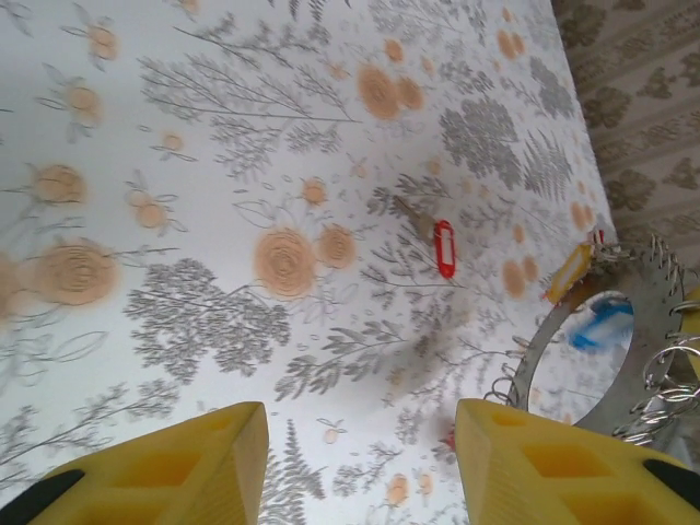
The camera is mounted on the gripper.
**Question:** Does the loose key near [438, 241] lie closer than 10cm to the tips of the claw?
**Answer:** No

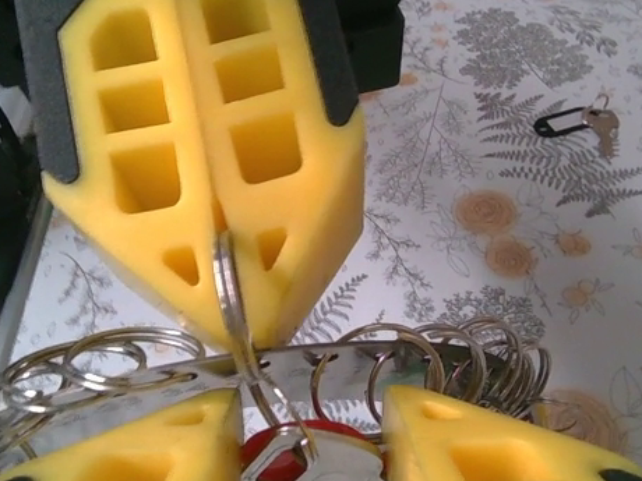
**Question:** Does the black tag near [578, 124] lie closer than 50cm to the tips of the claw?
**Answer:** Yes

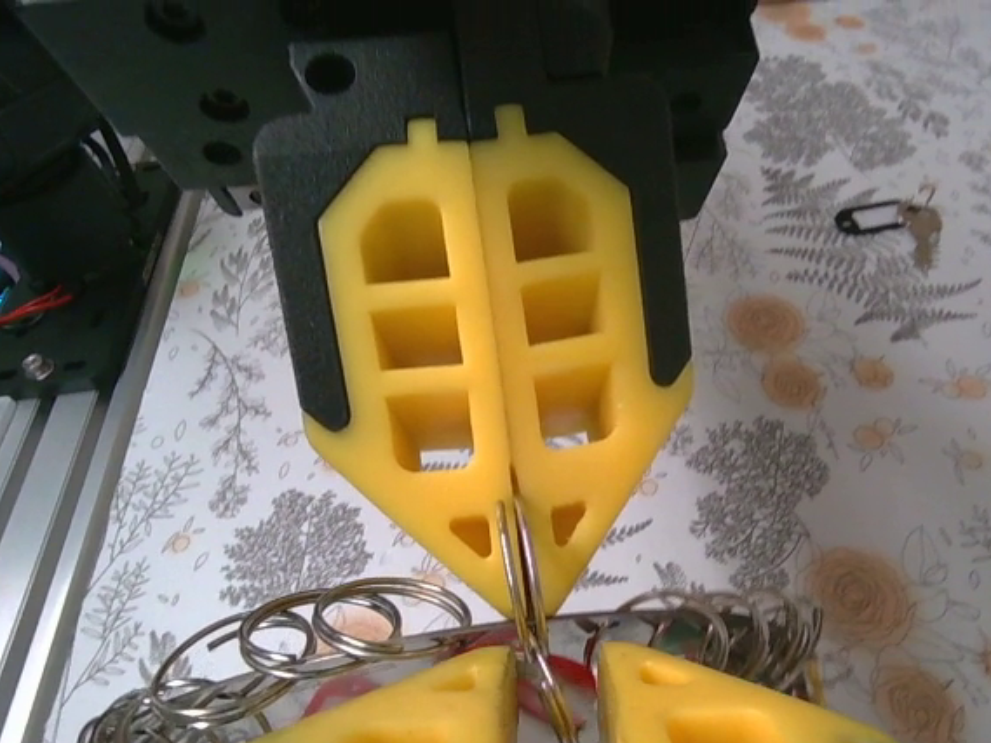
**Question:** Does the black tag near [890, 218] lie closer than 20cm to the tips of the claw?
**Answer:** No

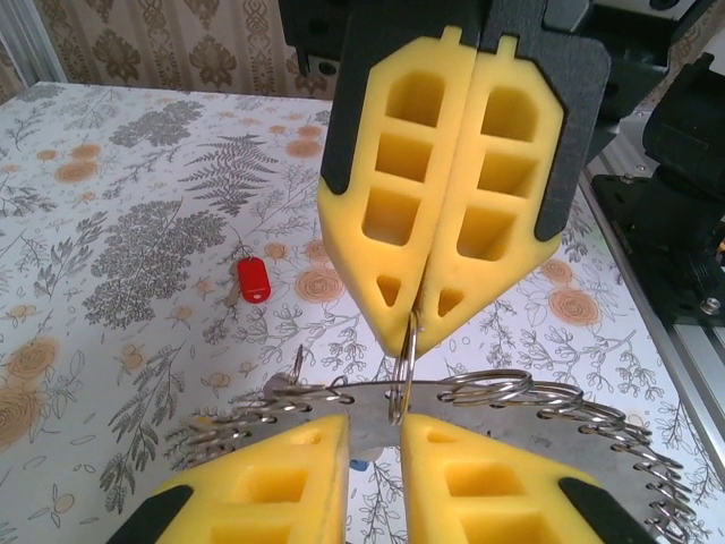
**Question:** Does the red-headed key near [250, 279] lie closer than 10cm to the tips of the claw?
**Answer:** No

